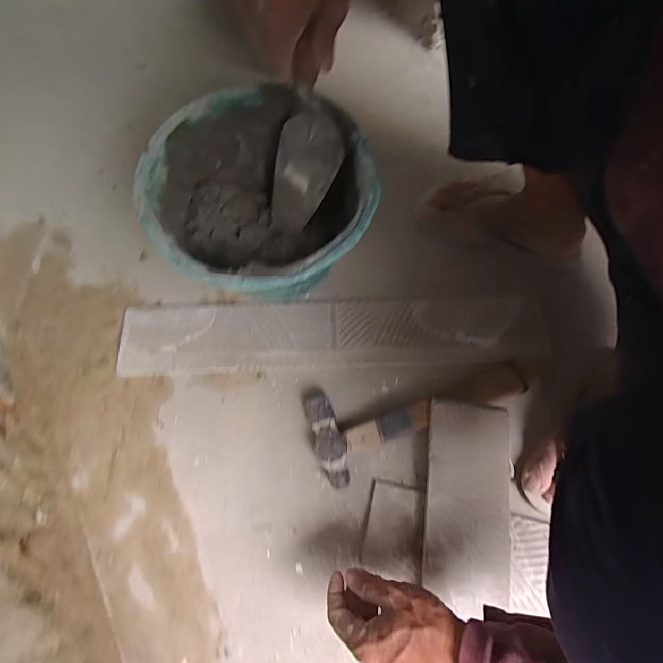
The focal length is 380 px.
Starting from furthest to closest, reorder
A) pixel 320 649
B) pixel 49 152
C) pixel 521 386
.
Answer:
pixel 49 152, pixel 521 386, pixel 320 649

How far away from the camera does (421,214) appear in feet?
1.91

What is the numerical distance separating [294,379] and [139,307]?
0.810 feet

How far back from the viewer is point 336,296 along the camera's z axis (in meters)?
0.54

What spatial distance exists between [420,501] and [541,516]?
0.475 ft

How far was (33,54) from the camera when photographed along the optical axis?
25.98 inches

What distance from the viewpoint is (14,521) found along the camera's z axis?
0.40 meters

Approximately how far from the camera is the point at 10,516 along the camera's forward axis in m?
0.40

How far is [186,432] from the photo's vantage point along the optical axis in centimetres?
49.0

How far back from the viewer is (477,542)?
426 millimetres

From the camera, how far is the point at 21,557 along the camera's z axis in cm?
38.8

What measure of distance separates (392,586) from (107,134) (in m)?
0.79

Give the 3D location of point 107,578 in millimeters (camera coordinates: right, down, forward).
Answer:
(-259, 285, 435)

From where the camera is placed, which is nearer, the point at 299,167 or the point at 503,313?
the point at 299,167

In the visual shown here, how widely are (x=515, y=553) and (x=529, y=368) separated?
22.3 centimetres

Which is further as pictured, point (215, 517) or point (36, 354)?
point (36, 354)

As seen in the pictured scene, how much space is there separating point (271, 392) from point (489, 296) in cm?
33.6

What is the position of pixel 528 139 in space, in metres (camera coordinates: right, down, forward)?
(0.211, -0.206, 0.404)

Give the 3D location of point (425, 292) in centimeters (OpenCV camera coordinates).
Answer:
(13.6, -5.6, 54.7)

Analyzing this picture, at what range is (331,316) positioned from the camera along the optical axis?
53.6 centimetres

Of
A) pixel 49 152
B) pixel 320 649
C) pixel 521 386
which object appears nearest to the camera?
pixel 320 649

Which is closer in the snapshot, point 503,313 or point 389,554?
point 389,554

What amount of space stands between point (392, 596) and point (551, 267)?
0.48 metres
